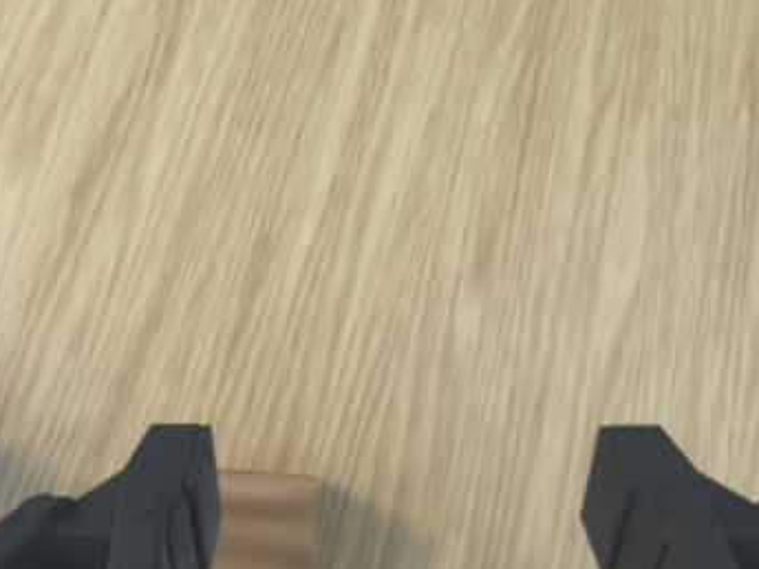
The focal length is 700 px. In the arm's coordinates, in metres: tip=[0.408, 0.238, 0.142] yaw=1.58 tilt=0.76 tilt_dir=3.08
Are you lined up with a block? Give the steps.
Block: at (259, 556)
Going straight down, the gripper lands at: (364, 463)
Gap right in the image ≈ -0.028 m
Gap up in the image ≈ -0.021 m
Image right, in the arm's axes = (cos(yaw), sin(yaw)) = (cos(1.58), sin(1.58)) = (-0.009, 1.000)
Image up, in the arm's axes = (-sin(yaw), cos(yaw)) = (-1.000, -0.009)
Move = gap right × image right + gap up × image up = -0.028 × (-0.009, 1.000) + (-0.021) × (-1.000, -0.009) = (0.021, -0.028) m
Goal = tip + move = (0.408, 0.238) + (0.021, -0.028) = (0.429, 0.210) m
Length of the move = √(0.021² + (-0.028)²) = 0.035 m
Lined up (within 0.02 m)? 0.035 ≥ 0.02, so no
